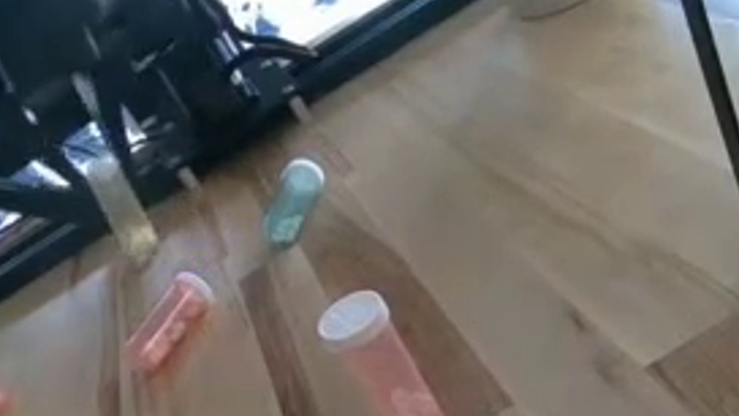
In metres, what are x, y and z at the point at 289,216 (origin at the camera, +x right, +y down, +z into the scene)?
(-0.053, 0.006, 0.573)

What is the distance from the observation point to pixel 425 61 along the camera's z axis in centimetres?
72.2

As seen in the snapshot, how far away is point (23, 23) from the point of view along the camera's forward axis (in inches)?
19.17

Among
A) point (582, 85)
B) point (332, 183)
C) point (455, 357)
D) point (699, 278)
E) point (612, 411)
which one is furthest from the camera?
point (332, 183)

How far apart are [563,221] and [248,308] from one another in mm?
188

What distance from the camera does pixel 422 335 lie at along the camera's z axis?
409 millimetres

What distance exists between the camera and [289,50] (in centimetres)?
76.9

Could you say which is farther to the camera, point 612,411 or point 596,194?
point 596,194

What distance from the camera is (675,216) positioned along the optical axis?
398 millimetres

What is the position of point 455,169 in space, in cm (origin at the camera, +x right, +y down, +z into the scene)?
(4.9, -2.1, 53.7)

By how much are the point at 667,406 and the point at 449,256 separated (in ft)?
0.544

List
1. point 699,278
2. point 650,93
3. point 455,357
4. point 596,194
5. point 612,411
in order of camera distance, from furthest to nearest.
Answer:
point 650,93, point 596,194, point 455,357, point 699,278, point 612,411

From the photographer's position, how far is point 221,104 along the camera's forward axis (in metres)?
0.730

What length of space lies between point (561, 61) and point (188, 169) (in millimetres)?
323

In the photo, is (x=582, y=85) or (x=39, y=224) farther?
(x=39, y=224)

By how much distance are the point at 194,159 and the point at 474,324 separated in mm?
411

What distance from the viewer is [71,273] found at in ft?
2.347

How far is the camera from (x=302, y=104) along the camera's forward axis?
2.481ft

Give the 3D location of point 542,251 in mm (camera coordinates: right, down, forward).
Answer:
(80, 21, 423)

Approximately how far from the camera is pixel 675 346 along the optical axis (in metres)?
0.330

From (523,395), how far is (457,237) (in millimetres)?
137

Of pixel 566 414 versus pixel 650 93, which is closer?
pixel 566 414

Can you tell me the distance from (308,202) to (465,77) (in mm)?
152
